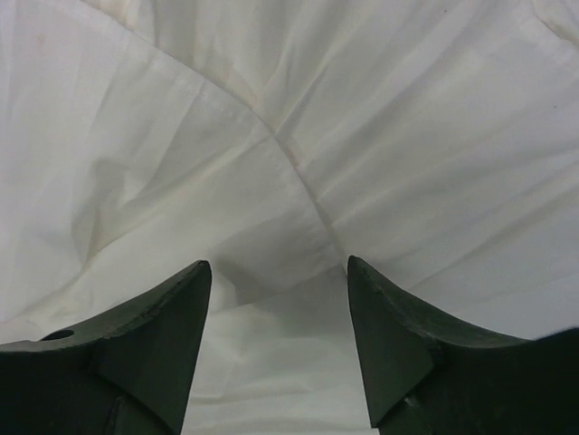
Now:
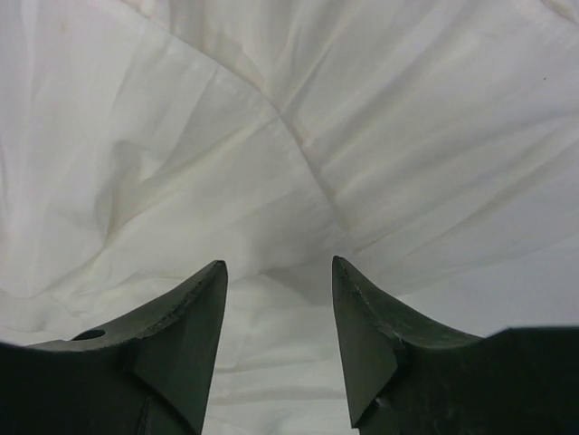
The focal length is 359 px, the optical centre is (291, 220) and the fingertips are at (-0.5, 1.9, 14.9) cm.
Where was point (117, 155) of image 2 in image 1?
[97, 174]
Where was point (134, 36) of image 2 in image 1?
[116, 49]
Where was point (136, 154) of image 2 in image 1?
[117, 174]
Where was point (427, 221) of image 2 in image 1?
[430, 252]
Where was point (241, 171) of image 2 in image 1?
[231, 191]
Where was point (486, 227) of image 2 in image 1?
[493, 261]
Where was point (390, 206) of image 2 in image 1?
[391, 234]
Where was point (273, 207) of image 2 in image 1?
[265, 230]
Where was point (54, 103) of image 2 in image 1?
[31, 119]
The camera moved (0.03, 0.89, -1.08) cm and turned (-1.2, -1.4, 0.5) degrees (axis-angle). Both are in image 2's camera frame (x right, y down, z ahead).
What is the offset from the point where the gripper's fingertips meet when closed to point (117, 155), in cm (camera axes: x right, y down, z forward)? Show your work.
Same point in image 1: (97, 174)
Lens distortion: small
With the camera's turn undone = (97, 174) rotated by (1.2, 1.4, -0.5) degrees = (107, 169)
Shift in y = 169 - 155 = 14 px
Pixels from centre = 169 - 220 = -51 px
Depth = (focal length · move down - pixels from centre · move ahead) / shift = (359 · 0.89 - (-51) · (-1.08)) / 14 = (319.51 - 55.08) / 14 = 264.43 / 14 = 18.9 cm
Right of the camera = (x - centre x) · depth / focal length = (117 - 291) · 18.9 / 359 = -9.2 cm
Down from the camera = (y - centre y) · depth / focal length = (155 - 220) · 18.9 / 359 = -3.4 cm
From the fingertips = (right, down, depth) - fingertips = (-9.2, -3.4, 18.9) - (-0.5, 1.9, 14.9) = (-8.7, -5.3, 4.0) cm
If I closed now, would that point be between the fingertips? no
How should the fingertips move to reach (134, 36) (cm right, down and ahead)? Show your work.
Same point in image 1: (116, 49)
Lens distortion: small
With the camera's turn undone = (116, 49) rotated by (1.2, 1.4, -0.5) degrees = (124, 43)
Shift in x = 124 - 134 = -10 px
Pixels from centre = 124 - 291 = -167 px
Depth = (focal length · move right - pixels from centre · move ahead) / shift = (359 · 0.03 - (-167) · (-1.08)) / (-10) = (10.77 - 180.36) / (-10) = -169.59 / (-10) = 17.0 cm
Right of the camera = (x - centre x) · depth / focal length = (134 - 291) · 17.0 / 359 = -7.4 cm
Down from the camera = (y - centre y) · depth / focal length = (36 - 220) · 17.0 / 359 = -8.7 cm
From the fingertips = (right, down, depth) - fingertips = (-7.4, -8.7, 17.0) - (-0.5, 1.9, 14.9) = (-6.9, -10.6, 2.1) cm
If I closed now, would that point be between the fingertips? no
